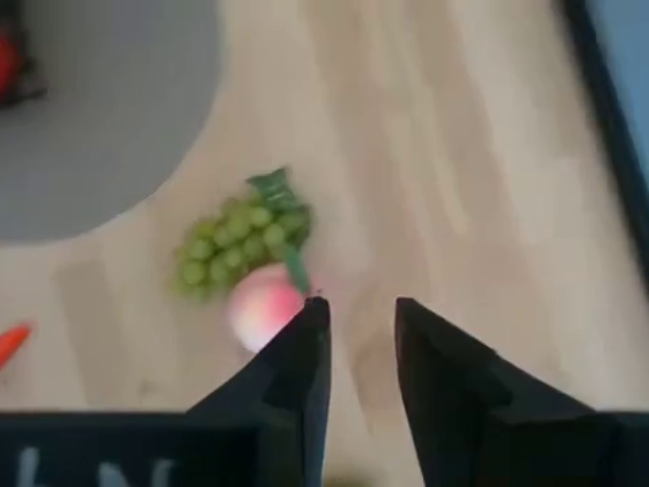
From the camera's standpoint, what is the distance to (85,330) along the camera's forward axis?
38.6 cm

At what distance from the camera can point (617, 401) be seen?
1.364 ft

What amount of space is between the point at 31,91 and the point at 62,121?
4.0 centimetres

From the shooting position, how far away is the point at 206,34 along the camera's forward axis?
0.405m

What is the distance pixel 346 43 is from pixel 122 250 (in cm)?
28.5

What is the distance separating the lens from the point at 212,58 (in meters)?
0.404

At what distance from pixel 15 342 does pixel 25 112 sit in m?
0.208

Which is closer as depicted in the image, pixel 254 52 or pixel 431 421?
pixel 431 421

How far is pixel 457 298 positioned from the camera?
410 mm

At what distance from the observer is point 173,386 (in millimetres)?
390

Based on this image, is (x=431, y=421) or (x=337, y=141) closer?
(x=431, y=421)

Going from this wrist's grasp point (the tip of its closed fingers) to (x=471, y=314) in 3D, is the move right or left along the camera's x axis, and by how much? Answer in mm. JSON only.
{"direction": "right", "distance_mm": 129}

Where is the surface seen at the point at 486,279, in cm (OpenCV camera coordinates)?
(15.2, 3.4, 41.3)

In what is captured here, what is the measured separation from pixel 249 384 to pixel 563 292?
1.403ft

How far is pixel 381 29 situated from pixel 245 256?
0.253 metres

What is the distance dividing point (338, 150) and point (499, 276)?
0.193m

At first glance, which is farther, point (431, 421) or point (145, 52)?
point (145, 52)

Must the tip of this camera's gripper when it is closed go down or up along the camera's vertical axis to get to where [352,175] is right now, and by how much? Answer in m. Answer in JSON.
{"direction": "up", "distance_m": 0.082}

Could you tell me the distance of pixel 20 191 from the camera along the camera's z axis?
387 mm

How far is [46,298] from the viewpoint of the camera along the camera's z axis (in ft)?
1.261

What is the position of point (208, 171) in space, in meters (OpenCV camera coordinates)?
(-0.107, -0.067, 0.400)

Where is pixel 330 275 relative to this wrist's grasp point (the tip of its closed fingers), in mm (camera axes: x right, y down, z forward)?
(-3, 11, 294)

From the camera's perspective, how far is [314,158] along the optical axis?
0.407m

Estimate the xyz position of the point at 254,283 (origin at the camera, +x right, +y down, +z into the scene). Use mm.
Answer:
(-56, 32, 350)

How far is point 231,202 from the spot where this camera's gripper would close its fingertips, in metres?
0.307
